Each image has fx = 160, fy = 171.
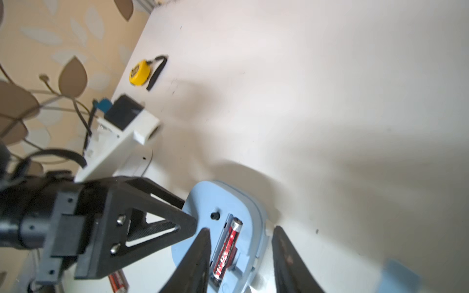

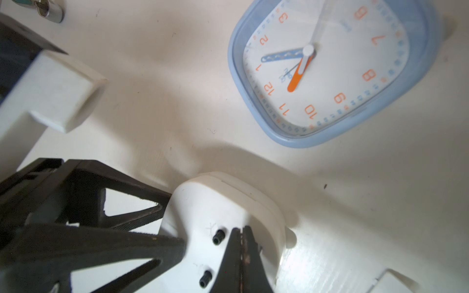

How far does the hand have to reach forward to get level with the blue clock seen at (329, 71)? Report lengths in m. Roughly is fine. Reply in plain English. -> That'd be 0.04 metres.
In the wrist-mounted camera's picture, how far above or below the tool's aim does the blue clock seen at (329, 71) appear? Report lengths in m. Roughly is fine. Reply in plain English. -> Approximately 0.08 metres up.
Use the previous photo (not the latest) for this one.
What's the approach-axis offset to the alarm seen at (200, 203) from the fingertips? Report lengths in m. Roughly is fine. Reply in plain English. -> Approximately 0.06 metres.
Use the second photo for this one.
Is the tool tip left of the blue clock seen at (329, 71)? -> Yes
